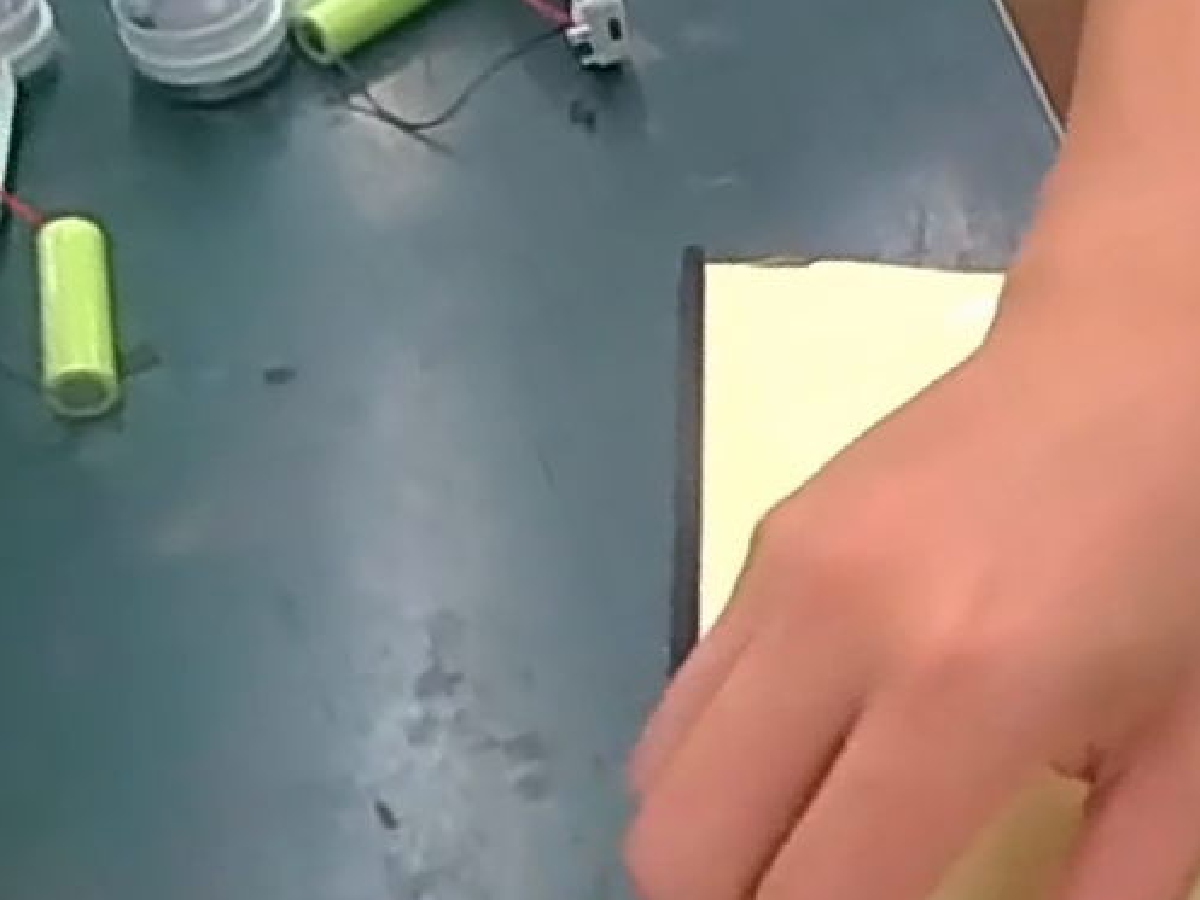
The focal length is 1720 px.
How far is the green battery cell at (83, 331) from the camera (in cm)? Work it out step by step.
Edges: (69, 214), (85, 420)
True size: about 4.5 cm
Size in pixels = sqrt((85 - 69)^2 + (420 - 214)^2) = 207 px
Depth = focal length * true size / size in pixels = 1720 * 4.5 / 207 = 37.4 cm
